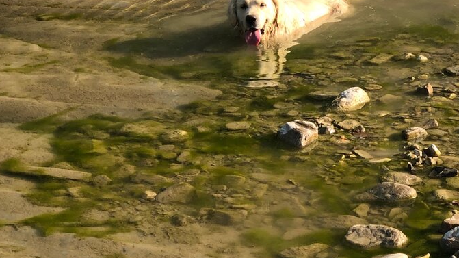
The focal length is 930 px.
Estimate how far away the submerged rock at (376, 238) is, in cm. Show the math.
Endpoints: (344, 237), (407, 237)
True span ≈ 31.0 cm
Span in the image = 407 − 344 = 63 px
Depth = focal length × true span ÷ span in the image = 930 × 31.0 ÷ 63 = 457.6 cm
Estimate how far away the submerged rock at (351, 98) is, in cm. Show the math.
Endpoints: (335, 109), (366, 91)
True span ≈ 23.5 cm
Span in the image = √((366 − 335)² + (109 − 91)²) = 36 px
Depth = focal length × true span ÷ span in the image = 930 × 23.5 ÷ 36 = 607.1 cm
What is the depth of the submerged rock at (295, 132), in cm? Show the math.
Endpoints: (277, 134), (318, 134)
True span ≈ 25.3 cm
Span in the image = 318 − 277 = 41 px
Depth = focal length × true span ÷ span in the image = 930 × 25.3 ÷ 41 = 573.9 cm
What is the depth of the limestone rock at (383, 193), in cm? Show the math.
Endpoints: (358, 195), (417, 194)
True span ≈ 31.8 cm
Span in the image = √((417 − 358)² + (195 − 194)²) = 59 px
Depth = focal length × true span ÷ span in the image = 930 × 31.8 ÷ 59 = 501.3 cm
